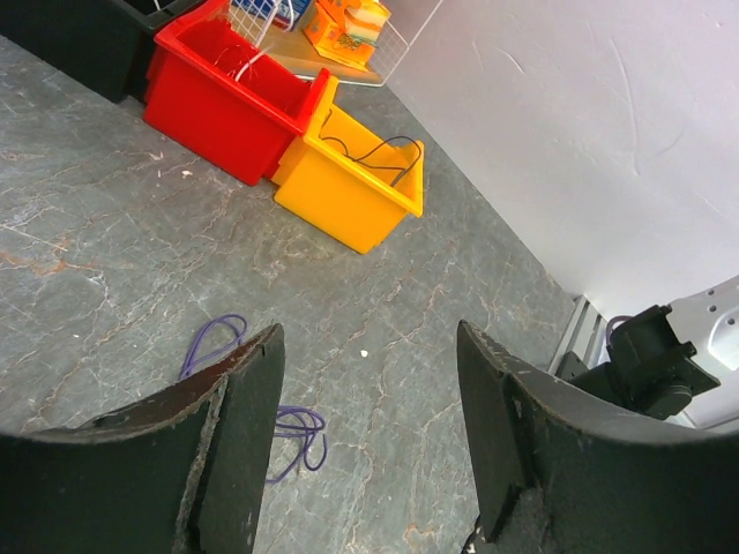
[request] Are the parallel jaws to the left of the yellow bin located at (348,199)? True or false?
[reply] false
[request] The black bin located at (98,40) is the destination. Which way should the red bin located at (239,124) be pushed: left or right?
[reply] left
